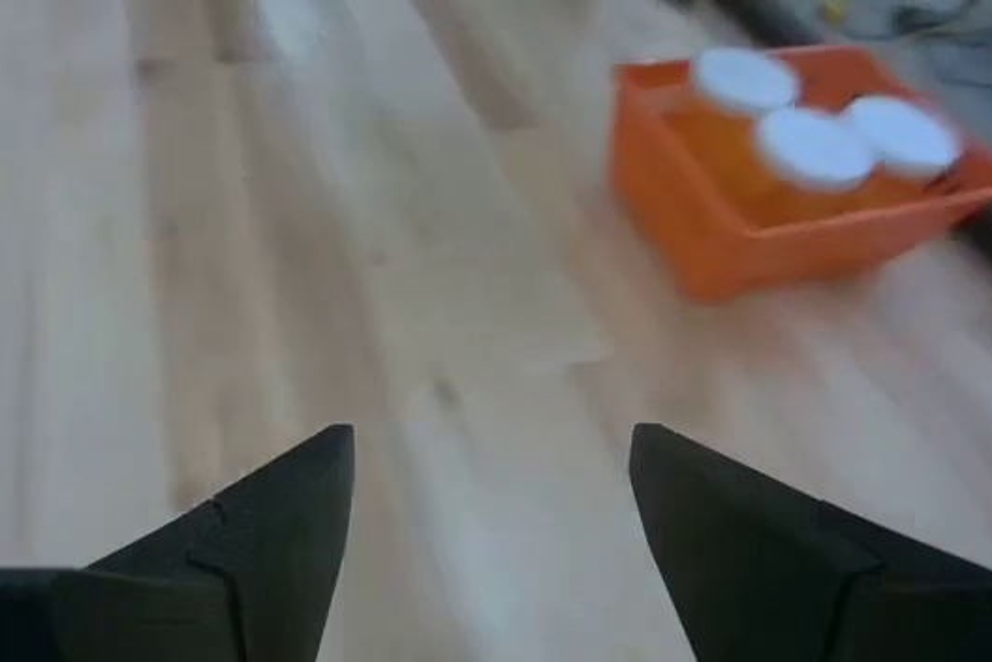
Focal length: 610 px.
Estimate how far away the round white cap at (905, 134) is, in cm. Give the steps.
True span ≈ 4.5 cm
Opposite edges: (868, 97), (942, 171)
Span in pixels = √((942 − 868)² + (171 − 97)²) = 105 px
Distance = focal length × true span ÷ span in pixels = 610 × 4.5 ÷ 105 = 26.1 cm
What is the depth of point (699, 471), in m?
0.084
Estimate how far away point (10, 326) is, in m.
0.233
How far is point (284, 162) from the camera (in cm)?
30.0
